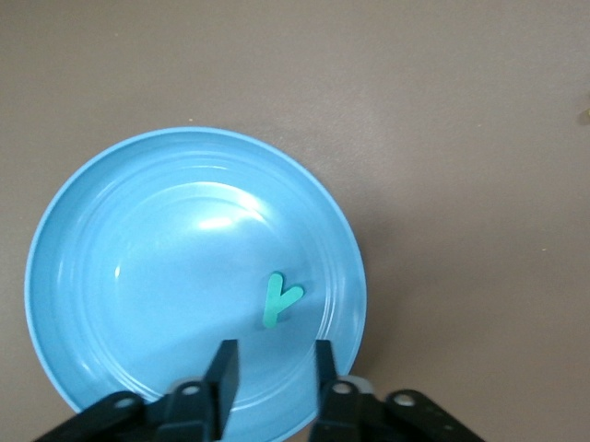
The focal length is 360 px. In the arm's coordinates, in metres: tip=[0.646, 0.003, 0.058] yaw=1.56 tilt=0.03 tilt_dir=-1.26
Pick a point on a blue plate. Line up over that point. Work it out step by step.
Blue plate: at (162, 244)
Spot straight below the gripper: (284, 315)
Offset right in the image ≈ -0.075 m
Offset up in the image ≈ 0.046 m
Image right, in the arm's axes = (cos(yaw), sin(yaw)) = (cos(1.56), sin(1.56)) = (0.011, 1.000)
Image up, in the arm's axes = (-sin(yaw), cos(yaw)) = (-1.000, 0.011)
Move = offset right × image right + offset up × image up = -0.075 × (0.011, 1.000) + 0.046 × (-1.000, 0.011) = (-0.047, -0.074) m
Target = tip + move = (0.646, 0.003) + (-0.047, -0.074) = (0.599, -0.071) m
Distance to move = √((-0.047)² + (-0.074)²) = 0.088 m
Lined up before the move (within 0.02 m)? 0.088 ≥ 0.02, so no
